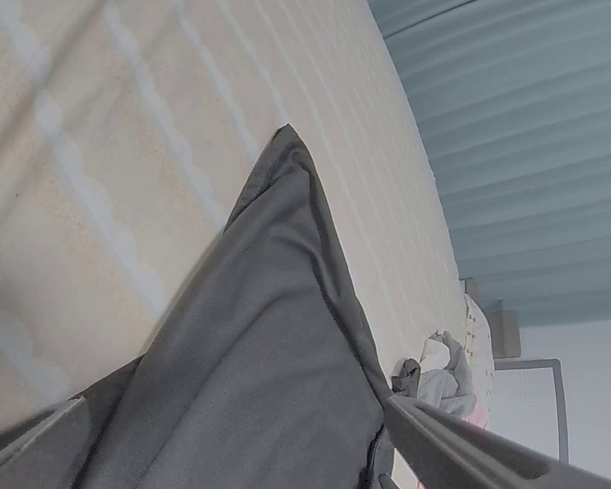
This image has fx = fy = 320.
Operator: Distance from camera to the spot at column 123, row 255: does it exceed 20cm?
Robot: no
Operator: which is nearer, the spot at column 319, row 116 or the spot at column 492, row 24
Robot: spot at column 319, row 116
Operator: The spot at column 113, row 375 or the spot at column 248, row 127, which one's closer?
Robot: spot at column 113, row 375
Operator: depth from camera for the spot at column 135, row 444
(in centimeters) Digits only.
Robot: 13.5
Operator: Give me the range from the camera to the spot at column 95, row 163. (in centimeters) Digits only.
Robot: 15.0
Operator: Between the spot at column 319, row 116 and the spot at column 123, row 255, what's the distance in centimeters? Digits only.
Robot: 32.5
